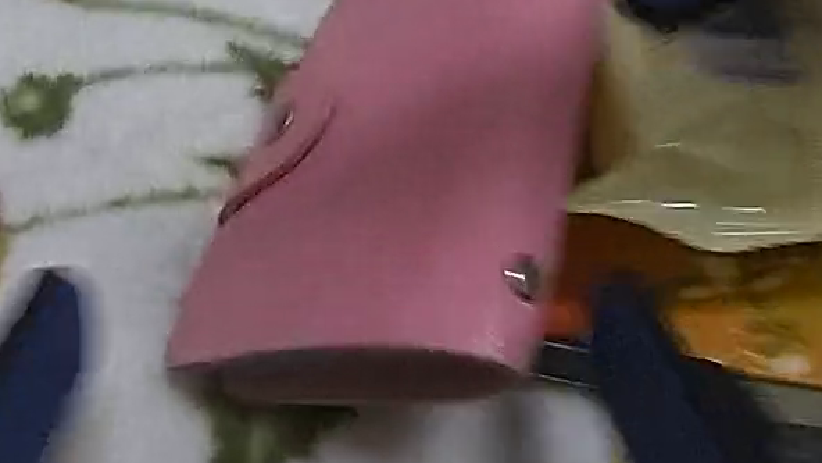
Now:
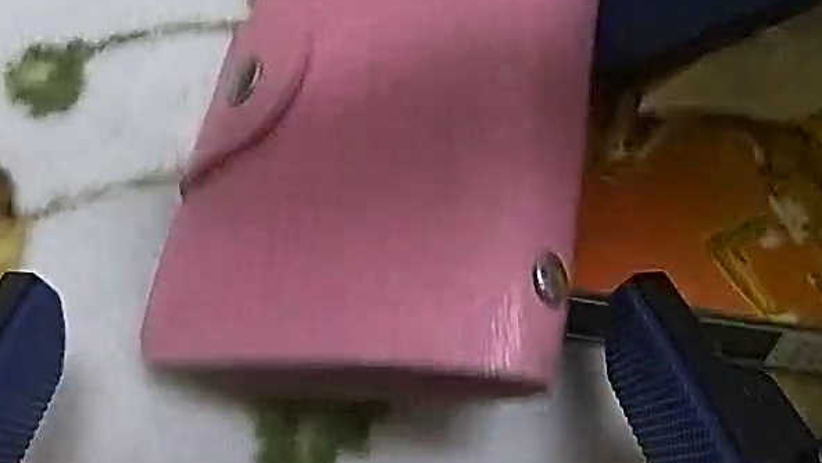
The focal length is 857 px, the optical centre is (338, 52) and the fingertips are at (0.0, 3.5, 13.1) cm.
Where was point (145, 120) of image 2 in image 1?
[124, 148]
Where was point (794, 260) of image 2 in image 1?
[722, 313]
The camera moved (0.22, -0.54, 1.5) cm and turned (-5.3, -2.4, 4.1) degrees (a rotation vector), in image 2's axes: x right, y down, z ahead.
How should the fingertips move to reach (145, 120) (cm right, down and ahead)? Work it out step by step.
Same point in image 1: (124, 148)
Lens distortion: too large to triangulate
Depth ≈ 16.7 cm
Right of the camera = (x − centre x) × depth ÷ focal length = (145 − 338) × 16.7 ÷ 857 = -3.8 cm
Down from the camera = (y − centre y) × depth ÷ focal length = (120 − 52) × 16.7 ÷ 857 = 1.3 cm
From the fingertips = (right, down, depth) − fingertips = (-3.8, 1.3, 16.7) − (0.0, 3.5, 13.1) = (-3.8, -2.2, 3.6) cm
If I closed now, would that point be between the fingertips? no
